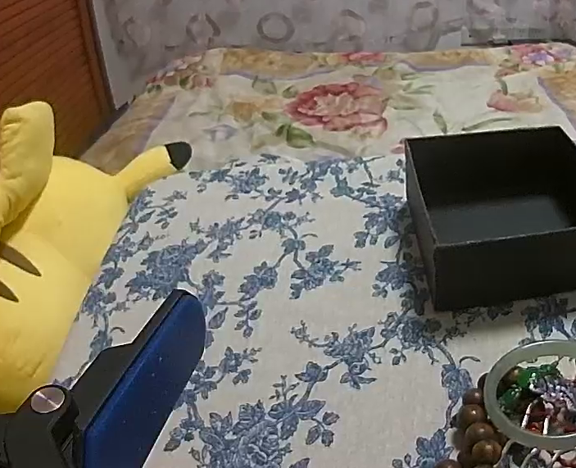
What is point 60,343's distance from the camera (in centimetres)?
54.0

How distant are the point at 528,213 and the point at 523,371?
6.55 inches

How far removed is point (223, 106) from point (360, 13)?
1.12m

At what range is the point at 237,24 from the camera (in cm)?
211.6

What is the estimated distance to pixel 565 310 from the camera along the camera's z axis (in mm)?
284

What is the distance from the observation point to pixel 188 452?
0.26m

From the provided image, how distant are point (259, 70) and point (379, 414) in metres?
1.32

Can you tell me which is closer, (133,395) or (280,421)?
(133,395)

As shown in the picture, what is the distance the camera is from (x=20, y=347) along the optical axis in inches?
19.57

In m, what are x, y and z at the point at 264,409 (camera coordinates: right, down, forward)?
(-0.017, 0.100, 0.277)

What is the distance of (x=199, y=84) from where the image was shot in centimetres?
135.1

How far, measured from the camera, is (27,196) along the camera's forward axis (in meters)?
0.59

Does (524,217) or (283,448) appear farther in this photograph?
(524,217)

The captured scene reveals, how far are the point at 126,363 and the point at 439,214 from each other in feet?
1.08

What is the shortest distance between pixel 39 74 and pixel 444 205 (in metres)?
1.01

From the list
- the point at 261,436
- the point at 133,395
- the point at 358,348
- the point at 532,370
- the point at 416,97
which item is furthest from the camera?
the point at 416,97

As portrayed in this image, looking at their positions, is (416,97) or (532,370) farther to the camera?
(416,97)

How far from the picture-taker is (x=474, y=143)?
0.36 m

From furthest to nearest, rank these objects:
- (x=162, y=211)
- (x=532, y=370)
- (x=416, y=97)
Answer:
(x=416, y=97), (x=162, y=211), (x=532, y=370)

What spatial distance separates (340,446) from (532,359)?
12.1 centimetres

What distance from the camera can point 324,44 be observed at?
214.8 cm

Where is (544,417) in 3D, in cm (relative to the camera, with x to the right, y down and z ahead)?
(12.1, 9.7, 21.8)

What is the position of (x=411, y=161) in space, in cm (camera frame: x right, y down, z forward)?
(8.6, -5.0, 34.4)
